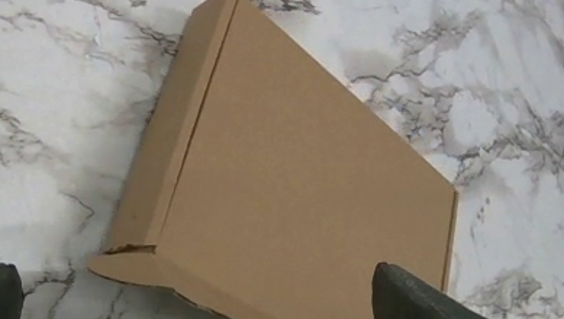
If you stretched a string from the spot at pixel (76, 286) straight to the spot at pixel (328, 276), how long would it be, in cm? ~11.6 centimeters
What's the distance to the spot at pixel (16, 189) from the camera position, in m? That's 0.237 meters.
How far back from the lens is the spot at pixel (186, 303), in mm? Looks like 283 millimeters.
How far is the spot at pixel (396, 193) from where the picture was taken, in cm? That's 34.3 centimeters.
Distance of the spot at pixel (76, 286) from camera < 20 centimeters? no
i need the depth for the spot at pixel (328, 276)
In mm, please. I'd say 295 millimeters.
